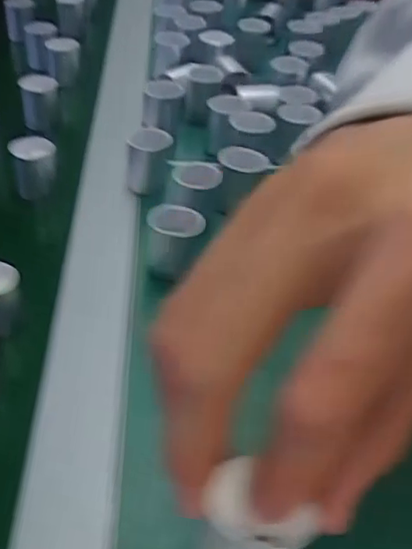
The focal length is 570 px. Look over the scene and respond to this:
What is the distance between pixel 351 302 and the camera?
0.127 meters

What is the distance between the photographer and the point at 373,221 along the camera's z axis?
0.129 meters

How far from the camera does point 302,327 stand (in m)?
0.131

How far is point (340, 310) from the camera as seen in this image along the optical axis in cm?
12.8

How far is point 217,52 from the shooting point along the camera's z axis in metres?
0.560

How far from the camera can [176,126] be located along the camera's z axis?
0.495 meters

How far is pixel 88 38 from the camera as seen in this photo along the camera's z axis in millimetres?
730

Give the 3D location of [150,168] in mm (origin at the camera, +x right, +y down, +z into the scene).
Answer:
(-41, -71, 419)

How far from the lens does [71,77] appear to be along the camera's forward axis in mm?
579

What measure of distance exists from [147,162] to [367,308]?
312 millimetres

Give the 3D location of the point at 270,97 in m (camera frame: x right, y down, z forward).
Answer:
(0.049, -0.139, 0.512)

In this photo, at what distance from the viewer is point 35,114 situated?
0.505 metres

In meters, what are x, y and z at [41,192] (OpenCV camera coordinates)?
(-0.124, -0.060, 0.433)
